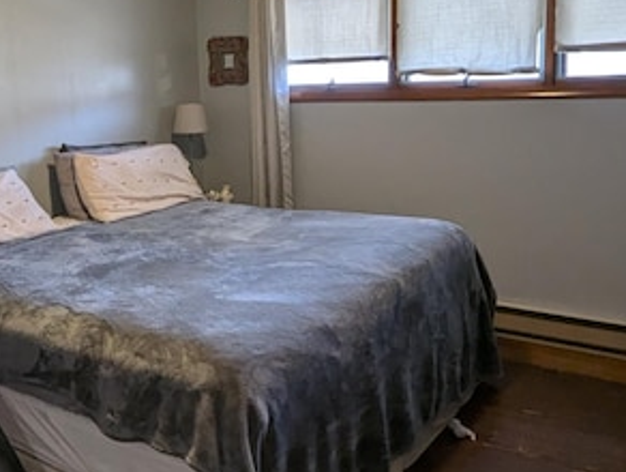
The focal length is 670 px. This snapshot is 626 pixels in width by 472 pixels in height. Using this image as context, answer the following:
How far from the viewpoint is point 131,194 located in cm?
340

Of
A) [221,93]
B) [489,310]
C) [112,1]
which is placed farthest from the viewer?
[221,93]

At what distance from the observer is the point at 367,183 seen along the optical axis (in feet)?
13.4

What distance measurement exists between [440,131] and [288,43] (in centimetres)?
109

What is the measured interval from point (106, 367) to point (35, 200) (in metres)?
1.69

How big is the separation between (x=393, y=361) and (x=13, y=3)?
2560 mm

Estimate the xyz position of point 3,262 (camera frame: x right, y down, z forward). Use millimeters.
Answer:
(-1187, 108, 2409)

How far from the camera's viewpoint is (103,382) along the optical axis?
175 cm

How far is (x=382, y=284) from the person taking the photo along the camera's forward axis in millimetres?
2267

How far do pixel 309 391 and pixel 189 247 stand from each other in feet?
3.60

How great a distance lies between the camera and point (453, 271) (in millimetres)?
2731

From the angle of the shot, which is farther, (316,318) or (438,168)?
(438,168)

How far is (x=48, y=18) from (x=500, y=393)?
2880 mm

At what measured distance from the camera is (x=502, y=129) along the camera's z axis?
3.67 meters

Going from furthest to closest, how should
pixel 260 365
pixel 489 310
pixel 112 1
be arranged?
pixel 112 1 > pixel 489 310 > pixel 260 365

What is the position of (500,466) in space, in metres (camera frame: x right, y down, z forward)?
(0.63, 0.79, 2.58)

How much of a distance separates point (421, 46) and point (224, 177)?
1597 mm

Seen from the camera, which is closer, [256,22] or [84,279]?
[84,279]

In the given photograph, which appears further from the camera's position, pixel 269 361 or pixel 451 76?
pixel 451 76

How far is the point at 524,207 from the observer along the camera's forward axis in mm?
3705

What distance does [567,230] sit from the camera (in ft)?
11.9

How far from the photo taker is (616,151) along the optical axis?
3450 millimetres

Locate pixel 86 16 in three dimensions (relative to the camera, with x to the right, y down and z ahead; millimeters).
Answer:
(-1296, -1264, 3588)
